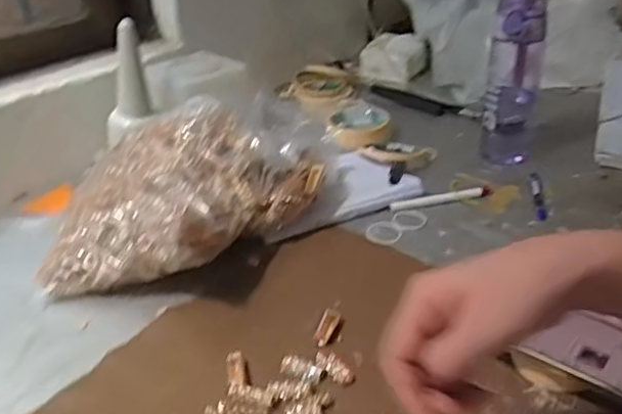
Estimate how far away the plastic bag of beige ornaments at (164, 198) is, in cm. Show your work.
Opposite edges: (36, 279), (305, 140)
True size across the view ≈ 31.3 cm
Apparent size = √((305 - 36)² + (279 - 140)²) = 303 px
Focal length ≈ 670 px
Distance from the camera = focal length · true size / apparent size = 670 · 31.3 / 303 = 69.2 cm
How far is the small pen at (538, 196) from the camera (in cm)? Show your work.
Opposite edges: (533, 172), (543, 221)
True size across the view ≈ 6.2 cm
Apparent size = √((543 - 533)² + (221 - 172)²) = 50 px
Distance from the camera = focal length · true size / apparent size = 670 · 6.2 / 50 = 83.1 cm
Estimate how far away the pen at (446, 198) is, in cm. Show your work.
Opposite edges: (388, 207), (491, 190)
True size across the view ≈ 12.7 cm
Apparent size = √((491 - 388)² + (207 - 190)²) = 104 px
Distance from the camera = focal length · true size / apparent size = 670 · 12.7 / 104 = 81.8 cm
